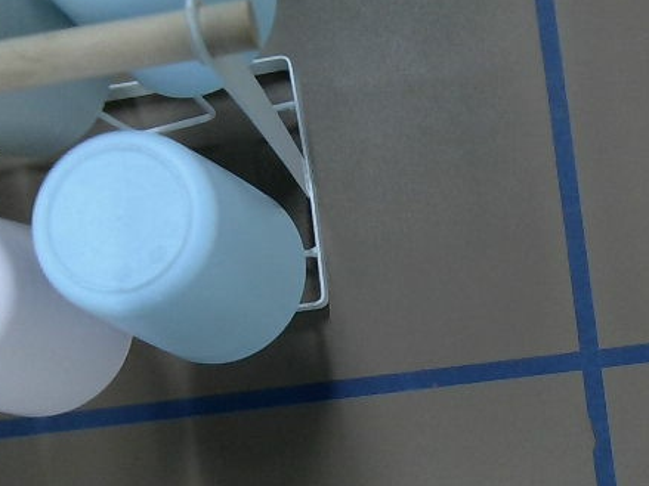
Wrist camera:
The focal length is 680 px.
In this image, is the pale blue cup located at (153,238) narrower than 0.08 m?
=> yes
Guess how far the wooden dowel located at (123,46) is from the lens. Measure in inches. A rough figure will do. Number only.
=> 7
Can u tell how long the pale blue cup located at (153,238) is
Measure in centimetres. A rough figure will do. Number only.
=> 10
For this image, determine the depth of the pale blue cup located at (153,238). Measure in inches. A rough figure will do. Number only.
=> 8
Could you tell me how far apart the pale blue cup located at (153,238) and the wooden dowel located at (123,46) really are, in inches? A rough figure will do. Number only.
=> 2
